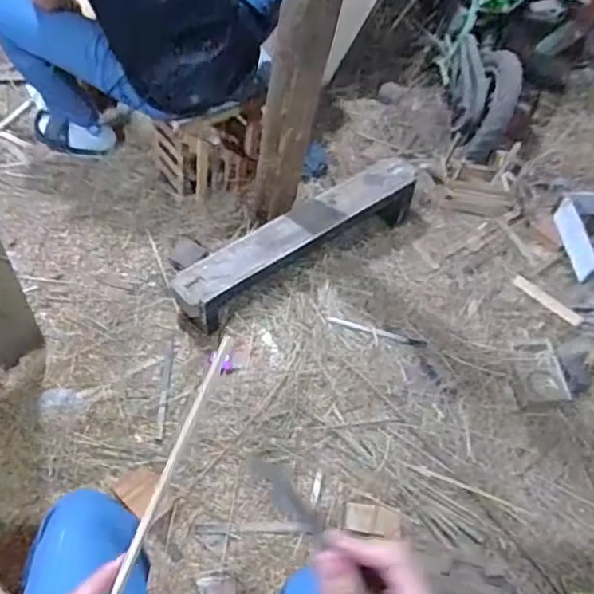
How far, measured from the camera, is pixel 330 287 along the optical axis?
5.389 feet

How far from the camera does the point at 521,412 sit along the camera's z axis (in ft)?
4.878

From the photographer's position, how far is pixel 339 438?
1.346 metres

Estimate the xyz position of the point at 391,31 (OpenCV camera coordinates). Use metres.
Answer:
(0.364, -1.058, 2.521)

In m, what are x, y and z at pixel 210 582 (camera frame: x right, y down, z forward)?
(-0.180, 0.599, 1.074)

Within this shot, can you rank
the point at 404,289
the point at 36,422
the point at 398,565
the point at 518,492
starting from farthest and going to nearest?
1. the point at 404,289
2. the point at 518,492
3. the point at 36,422
4. the point at 398,565

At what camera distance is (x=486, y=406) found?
148.1cm

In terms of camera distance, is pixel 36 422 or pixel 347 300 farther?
pixel 347 300

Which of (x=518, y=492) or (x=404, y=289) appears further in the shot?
(x=404, y=289)

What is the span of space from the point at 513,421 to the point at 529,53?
4.939ft

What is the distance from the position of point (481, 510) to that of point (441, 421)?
0.231 m

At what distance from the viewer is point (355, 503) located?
1.241 metres

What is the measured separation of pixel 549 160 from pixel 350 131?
0.678m

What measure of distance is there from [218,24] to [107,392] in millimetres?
996

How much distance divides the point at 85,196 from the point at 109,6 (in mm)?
574

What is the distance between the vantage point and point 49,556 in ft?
1.786

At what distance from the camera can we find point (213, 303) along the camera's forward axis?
1521 mm

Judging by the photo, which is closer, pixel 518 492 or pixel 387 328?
pixel 518 492

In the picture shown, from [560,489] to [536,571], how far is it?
24.3 cm

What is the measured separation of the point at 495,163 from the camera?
2.031 meters

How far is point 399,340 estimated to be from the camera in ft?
5.097

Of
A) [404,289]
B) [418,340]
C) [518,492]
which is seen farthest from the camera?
[404,289]

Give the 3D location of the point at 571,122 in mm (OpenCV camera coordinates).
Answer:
(885, -552, 2076)
